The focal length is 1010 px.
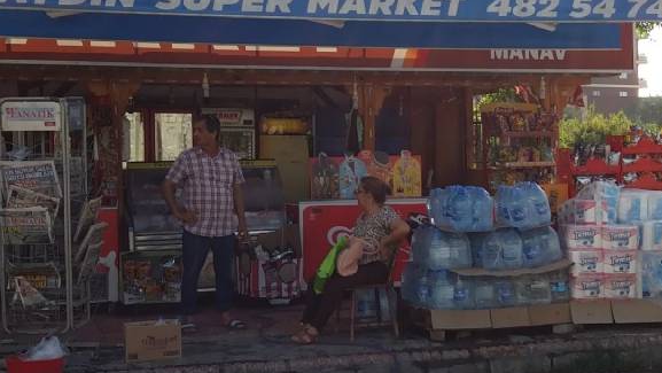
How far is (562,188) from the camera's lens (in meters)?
11.4

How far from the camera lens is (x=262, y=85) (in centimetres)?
1223

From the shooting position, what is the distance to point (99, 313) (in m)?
10.2

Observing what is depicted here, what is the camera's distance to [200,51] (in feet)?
34.9

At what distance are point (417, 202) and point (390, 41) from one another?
1.87 meters

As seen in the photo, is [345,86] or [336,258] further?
[345,86]

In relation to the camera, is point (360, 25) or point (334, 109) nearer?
point (360, 25)

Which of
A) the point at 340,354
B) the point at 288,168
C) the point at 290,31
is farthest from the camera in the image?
the point at 288,168

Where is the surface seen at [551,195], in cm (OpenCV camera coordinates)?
(252, 10, 1136)

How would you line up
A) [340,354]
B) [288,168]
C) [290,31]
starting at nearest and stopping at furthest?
1. [340,354]
2. [290,31]
3. [288,168]

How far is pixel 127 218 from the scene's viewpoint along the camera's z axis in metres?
10.5

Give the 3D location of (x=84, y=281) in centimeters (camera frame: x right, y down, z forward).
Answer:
(-204, 79, 855)

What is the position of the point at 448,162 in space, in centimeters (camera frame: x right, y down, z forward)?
(158, -33, 1348)

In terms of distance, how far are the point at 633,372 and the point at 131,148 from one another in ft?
23.0

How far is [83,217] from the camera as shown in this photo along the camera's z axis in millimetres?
8209

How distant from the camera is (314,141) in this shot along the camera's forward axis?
12900 millimetres

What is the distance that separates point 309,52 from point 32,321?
4.27m

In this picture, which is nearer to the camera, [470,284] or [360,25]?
[470,284]

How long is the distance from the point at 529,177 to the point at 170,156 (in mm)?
4460

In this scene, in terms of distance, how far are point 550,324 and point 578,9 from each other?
262cm

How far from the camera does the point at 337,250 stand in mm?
8351

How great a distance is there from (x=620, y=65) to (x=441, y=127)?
111 inches

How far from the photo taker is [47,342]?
7198mm
